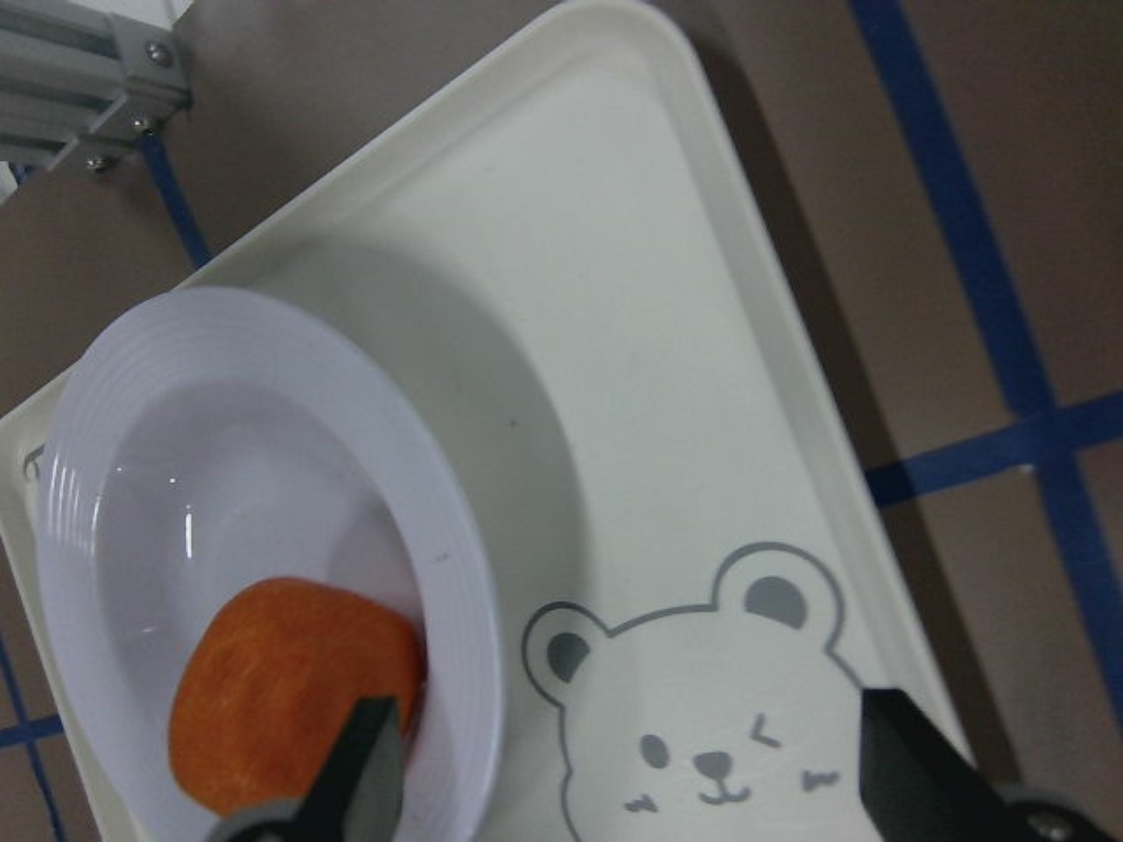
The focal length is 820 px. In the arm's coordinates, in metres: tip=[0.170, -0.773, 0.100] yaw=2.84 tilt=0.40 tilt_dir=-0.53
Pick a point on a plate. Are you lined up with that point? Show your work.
Plate: pixel (232, 448)
Spot straight below the gripper: (710, 618)
Offset right in the picture: about -0.168 m
Offset up in the picture: about 0.049 m
Picture right, in the arm's axes = (cos(yaw), sin(yaw)) = (cos(2.84), sin(2.84)) = (-0.955, 0.297)
Picture up, in the arm's axes = (-sin(yaw), cos(yaw)) = (-0.297, -0.955)
Move = offset right * picture right + offset up * picture up = -0.168 * (-0.955, 0.297) + 0.049 * (-0.297, -0.955) = (0.146, -0.097) m
Target = tip + move = (0.170, -0.773) + (0.146, -0.097) = (0.316, -0.870) m
Distance to move = sqrt(0.146^2 + (-0.097)^2) = 0.175 m
Lined up (within 0.02 m)? 0.175 >= 0.02, so no
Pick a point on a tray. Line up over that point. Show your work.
Tray: pixel (548, 255)
Spot straight below the gripper: (710, 618)
Offset right in the picture: about -0.044 m
Offset up in the picture: about 0.105 m
Picture right, in the arm's axes = (cos(yaw), sin(yaw)) = (cos(2.84), sin(2.84)) = (-0.955, 0.297)
Picture up, in the arm's axes = (-sin(yaw), cos(yaw)) = (-0.297, -0.955)
Move = offset right * picture right + offset up * picture up = -0.044 * (-0.955, 0.297) + 0.105 * (-0.297, -0.955) = (0.011, -0.113) m
Target = tip + move = (0.170, -0.773) + (0.011, -0.113) = (0.181, -0.886) m
Distance to move = sqrt(0.011^2 + (-0.113)^2) = 0.114 m
Lined up before moving (within 0.02 m)? 0.114 >= 0.02, so no
